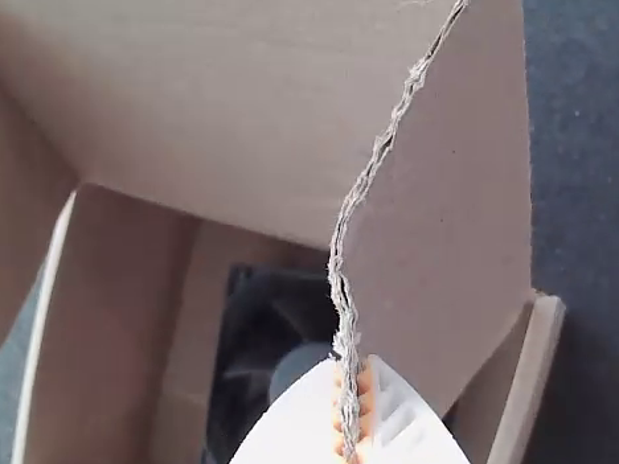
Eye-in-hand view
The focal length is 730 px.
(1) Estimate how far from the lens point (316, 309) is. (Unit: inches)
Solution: 11.1 inches
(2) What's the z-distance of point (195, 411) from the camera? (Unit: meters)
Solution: 0.323 meters
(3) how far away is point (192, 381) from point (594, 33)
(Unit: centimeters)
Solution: 23.9 centimeters
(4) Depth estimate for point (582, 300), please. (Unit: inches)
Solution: 10.6 inches
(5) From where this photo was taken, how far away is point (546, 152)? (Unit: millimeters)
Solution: 284 millimeters
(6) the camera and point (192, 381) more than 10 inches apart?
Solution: Yes
